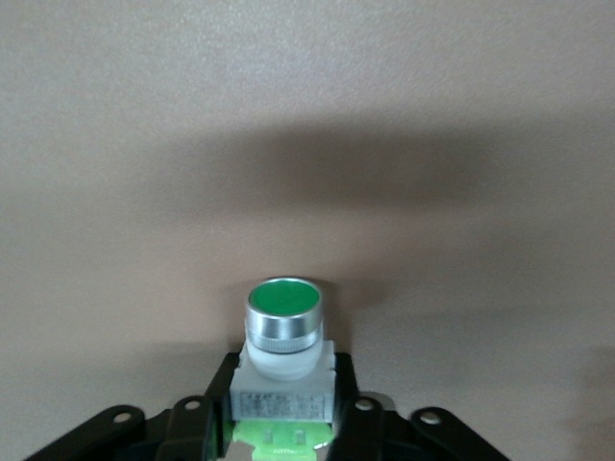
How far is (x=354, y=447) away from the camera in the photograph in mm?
90

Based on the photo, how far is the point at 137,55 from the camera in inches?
4.55

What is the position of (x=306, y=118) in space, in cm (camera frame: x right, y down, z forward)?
(-0.1, -3.7, 12.0)

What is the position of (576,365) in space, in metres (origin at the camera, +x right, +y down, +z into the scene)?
(0.107, 0.053, 0.148)

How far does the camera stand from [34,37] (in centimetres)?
11.6

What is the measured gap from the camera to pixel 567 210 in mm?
126

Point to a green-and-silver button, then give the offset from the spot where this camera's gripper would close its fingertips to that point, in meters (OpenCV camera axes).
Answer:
(282,331), offset (0.001, -0.031, -0.044)

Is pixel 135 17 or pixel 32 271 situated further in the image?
pixel 32 271

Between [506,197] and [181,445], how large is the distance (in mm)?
123

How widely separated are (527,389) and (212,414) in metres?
0.127

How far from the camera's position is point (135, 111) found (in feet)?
0.401

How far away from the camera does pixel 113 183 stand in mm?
132

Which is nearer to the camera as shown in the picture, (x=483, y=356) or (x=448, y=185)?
(x=448, y=185)

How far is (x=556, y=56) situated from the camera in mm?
110

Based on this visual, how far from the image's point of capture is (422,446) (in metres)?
0.104

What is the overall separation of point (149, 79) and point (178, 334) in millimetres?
98

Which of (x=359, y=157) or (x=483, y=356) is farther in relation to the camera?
(x=483, y=356)

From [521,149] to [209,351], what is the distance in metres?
0.139
